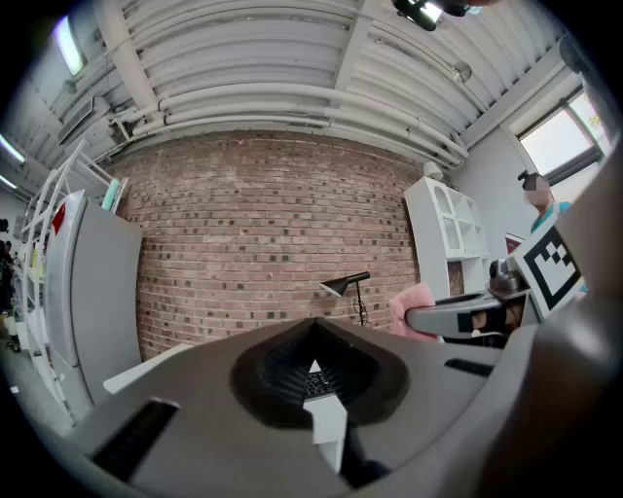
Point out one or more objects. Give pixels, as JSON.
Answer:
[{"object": "keyboard", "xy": [313, 385]}]

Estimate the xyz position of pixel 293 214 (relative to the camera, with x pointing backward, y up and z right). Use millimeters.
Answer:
(-1019, 229, -137)

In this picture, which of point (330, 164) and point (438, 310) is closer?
point (438, 310)

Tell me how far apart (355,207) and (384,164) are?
0.748 metres

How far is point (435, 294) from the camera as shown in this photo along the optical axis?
0.864 m

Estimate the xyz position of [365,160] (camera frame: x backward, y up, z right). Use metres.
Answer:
(-1.320, 0.885, 0.536)

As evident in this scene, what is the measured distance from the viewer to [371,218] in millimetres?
1144

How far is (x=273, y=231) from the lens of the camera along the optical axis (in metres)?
0.960

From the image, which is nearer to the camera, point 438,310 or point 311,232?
point 438,310

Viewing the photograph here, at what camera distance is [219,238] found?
34.52 inches

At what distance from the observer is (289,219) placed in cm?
100.4

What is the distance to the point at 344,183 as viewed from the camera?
46.43 inches

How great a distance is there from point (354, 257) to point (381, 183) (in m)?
0.811

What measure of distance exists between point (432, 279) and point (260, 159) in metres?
1.662

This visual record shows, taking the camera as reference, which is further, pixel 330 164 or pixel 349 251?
pixel 330 164

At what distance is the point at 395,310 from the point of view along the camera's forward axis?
0.169 m

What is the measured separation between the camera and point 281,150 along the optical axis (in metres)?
1.143

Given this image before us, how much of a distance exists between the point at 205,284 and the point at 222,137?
4.301ft
